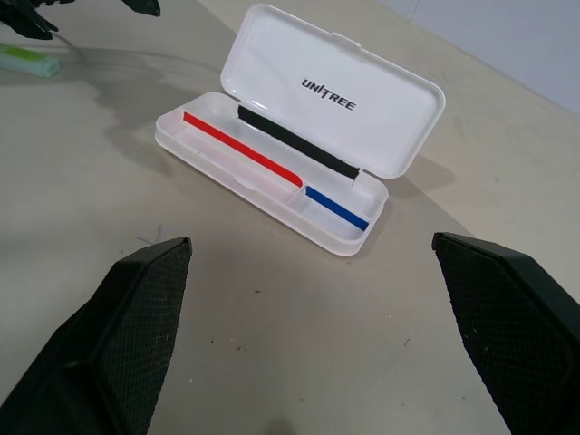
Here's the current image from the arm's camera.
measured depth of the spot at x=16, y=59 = 30.7cm.
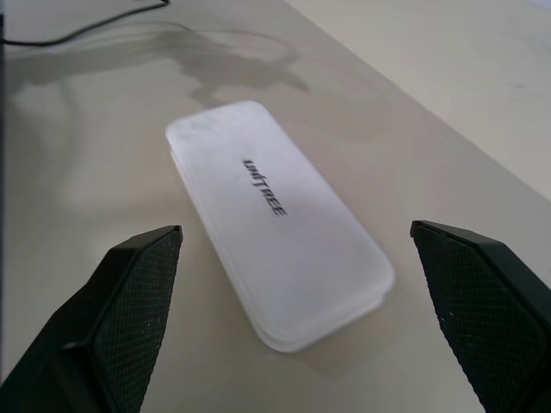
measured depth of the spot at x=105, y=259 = 7.2cm.
